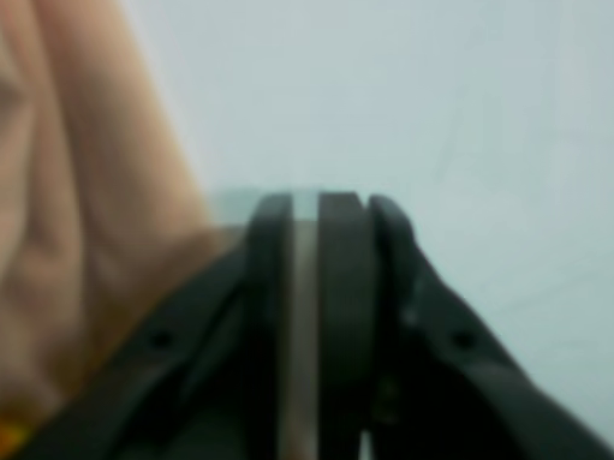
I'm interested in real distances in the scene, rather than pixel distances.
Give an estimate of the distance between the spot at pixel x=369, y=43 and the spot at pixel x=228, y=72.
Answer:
1.1 in
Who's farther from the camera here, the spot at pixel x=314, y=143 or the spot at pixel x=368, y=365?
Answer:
The spot at pixel x=314, y=143
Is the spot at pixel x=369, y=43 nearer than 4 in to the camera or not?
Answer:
No
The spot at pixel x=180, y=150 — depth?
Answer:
5.3 in
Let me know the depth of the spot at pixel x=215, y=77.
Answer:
5.4 in
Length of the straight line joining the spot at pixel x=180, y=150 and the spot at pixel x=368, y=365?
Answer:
2.6 in
